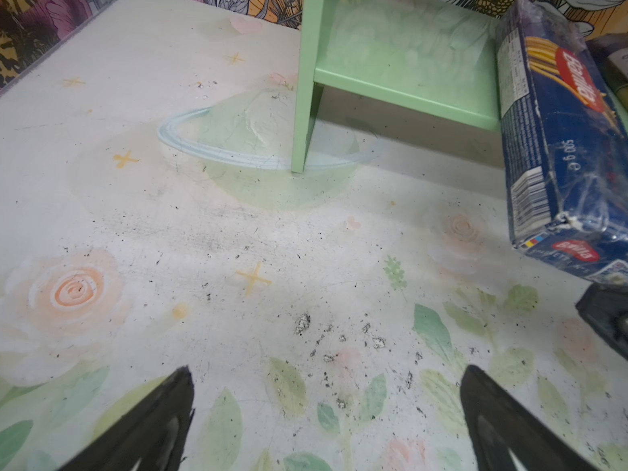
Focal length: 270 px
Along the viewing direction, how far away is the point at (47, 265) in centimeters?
The point at (47, 265) sits about 23.8 centimeters away.

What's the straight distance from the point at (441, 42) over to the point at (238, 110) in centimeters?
~24.0 centimeters

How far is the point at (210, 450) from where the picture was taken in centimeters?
Its depth is about 19.1 centimeters.

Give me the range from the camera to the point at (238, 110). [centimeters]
About 35.0 centimeters from the camera.

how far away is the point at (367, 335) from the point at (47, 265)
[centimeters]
About 27.2 centimeters apart.

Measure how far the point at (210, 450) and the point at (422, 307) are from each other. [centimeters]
Roughly 19.7 centimeters in a straight line.

